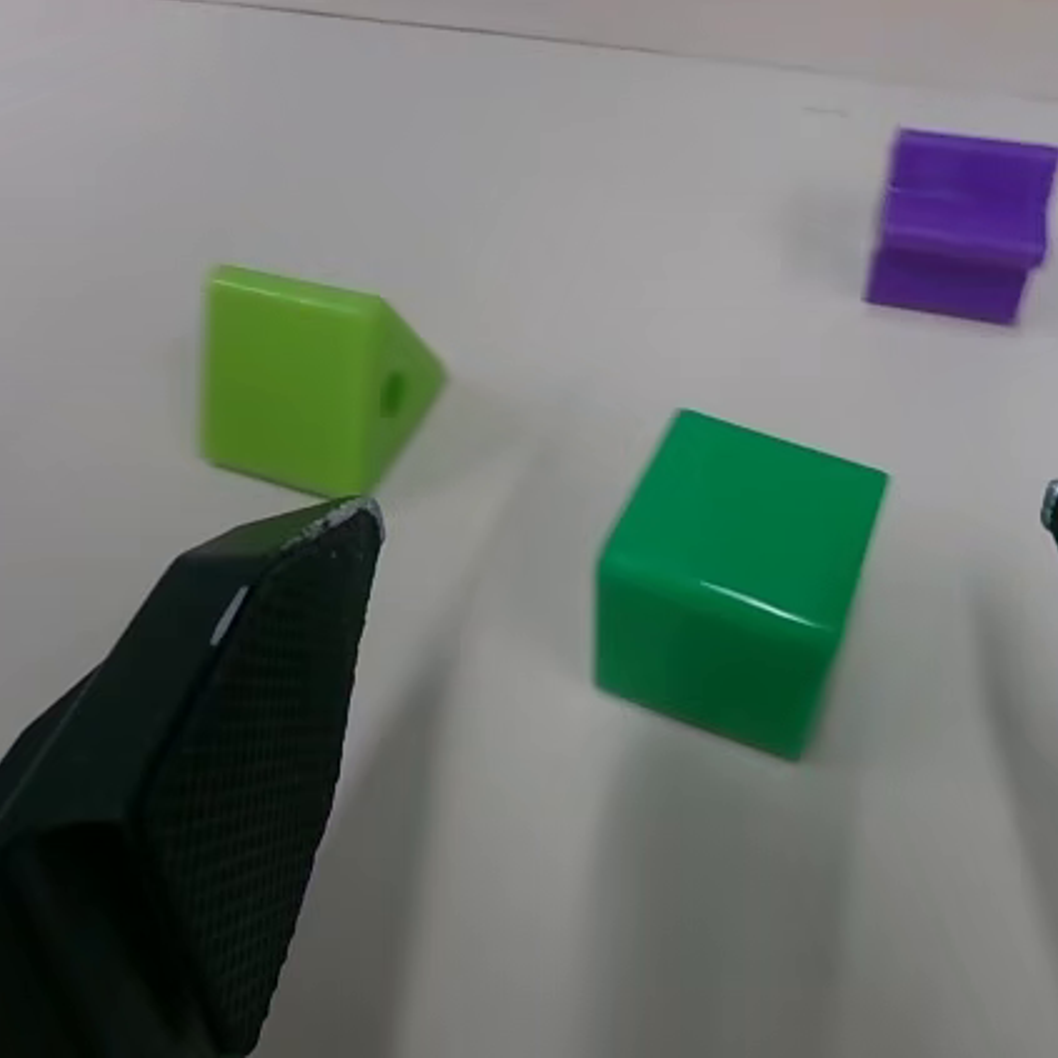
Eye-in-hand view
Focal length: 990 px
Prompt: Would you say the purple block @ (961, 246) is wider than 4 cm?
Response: No.

